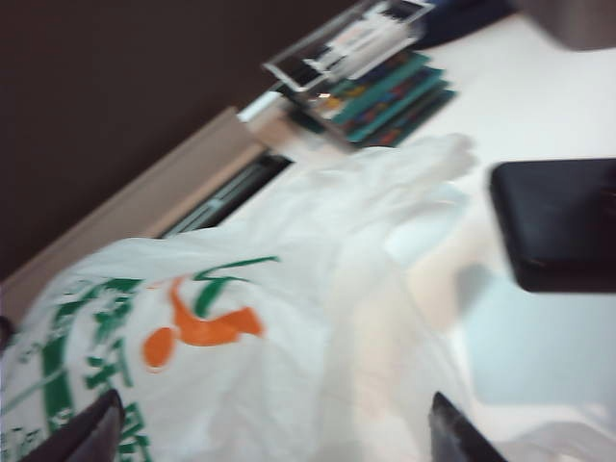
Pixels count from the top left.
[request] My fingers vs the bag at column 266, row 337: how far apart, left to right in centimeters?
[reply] Looks like 0.6 cm to the left.
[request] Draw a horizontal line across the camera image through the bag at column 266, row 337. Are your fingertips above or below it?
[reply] The fingertips appear below the bag at column 266, row 337 in the camera image.
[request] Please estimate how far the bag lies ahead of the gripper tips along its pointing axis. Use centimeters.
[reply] Approx. 3.6 cm.
